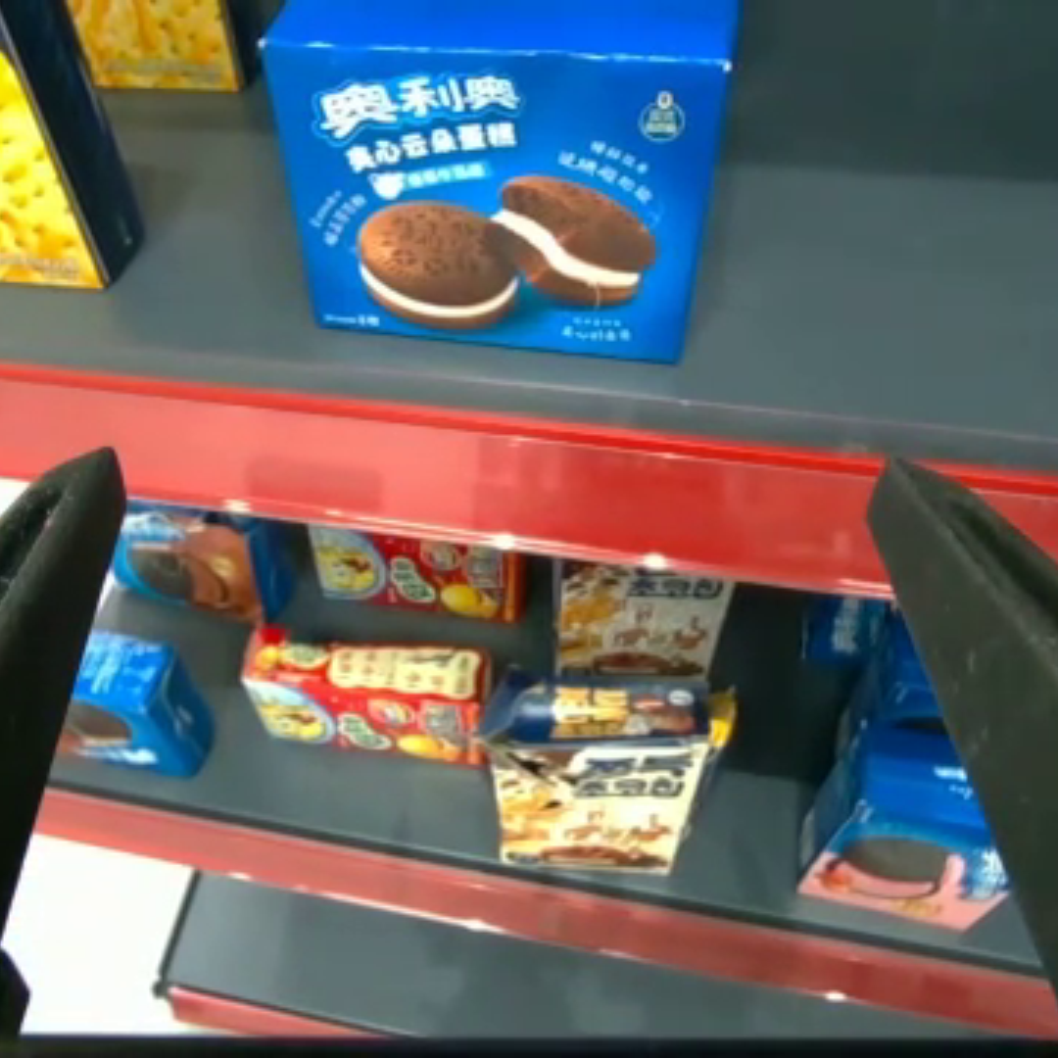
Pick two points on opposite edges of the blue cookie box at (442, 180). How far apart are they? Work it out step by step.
Actual size ≈ 9.6 cm
Endpoints: (289, 180), (712, 180)
Size in the image = 712 - 289 = 423 px
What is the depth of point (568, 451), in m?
0.235
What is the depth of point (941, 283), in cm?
27.3
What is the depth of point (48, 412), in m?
0.265
